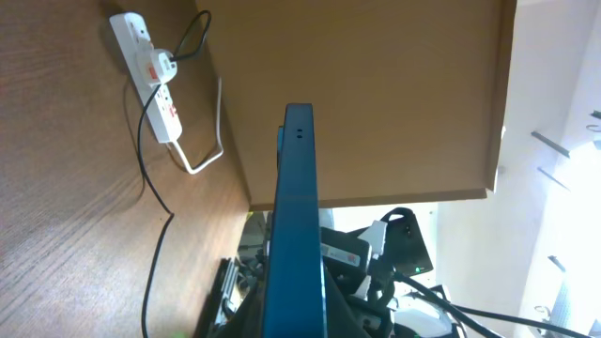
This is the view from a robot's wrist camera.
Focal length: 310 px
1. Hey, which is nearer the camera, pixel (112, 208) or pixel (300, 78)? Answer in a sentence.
Pixel (112, 208) is closer to the camera.
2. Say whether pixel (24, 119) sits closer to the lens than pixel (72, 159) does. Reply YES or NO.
YES
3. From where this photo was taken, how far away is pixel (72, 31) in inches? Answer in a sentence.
Its depth is about 14.8 inches.
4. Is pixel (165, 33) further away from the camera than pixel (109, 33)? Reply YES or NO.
YES
